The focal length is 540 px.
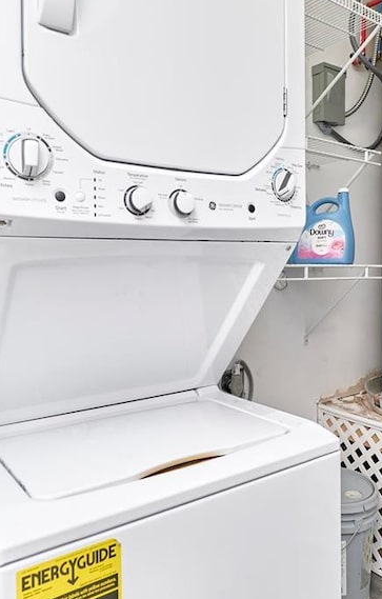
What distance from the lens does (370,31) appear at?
261 centimetres

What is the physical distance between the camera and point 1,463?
111 cm

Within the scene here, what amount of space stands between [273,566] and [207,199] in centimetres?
81

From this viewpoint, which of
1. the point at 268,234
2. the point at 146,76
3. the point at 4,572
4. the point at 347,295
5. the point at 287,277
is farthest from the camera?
the point at 347,295

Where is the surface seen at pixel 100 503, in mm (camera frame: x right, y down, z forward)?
(-157, 357, 933)

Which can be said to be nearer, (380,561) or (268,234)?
(268,234)

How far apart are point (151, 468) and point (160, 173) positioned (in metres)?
0.61

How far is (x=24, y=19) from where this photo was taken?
3.29 ft

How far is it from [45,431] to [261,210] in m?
0.75

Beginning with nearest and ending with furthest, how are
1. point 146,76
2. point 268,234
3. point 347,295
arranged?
point 146,76
point 268,234
point 347,295

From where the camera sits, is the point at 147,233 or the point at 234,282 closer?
the point at 147,233

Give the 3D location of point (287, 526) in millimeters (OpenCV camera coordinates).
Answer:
(211, 496, 1143)

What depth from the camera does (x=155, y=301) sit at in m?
1.37

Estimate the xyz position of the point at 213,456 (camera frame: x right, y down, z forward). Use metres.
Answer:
(0.05, 0.35, 1.17)

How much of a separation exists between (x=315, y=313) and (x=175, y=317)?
4.38 feet

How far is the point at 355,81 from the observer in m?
2.73

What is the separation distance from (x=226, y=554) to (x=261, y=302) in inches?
29.2

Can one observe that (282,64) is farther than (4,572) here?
Yes

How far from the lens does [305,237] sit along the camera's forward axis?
2.15m

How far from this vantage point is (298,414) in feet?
8.28

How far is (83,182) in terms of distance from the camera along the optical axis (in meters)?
1.06

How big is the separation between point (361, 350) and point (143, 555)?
217 centimetres

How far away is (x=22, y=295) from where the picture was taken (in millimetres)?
1162
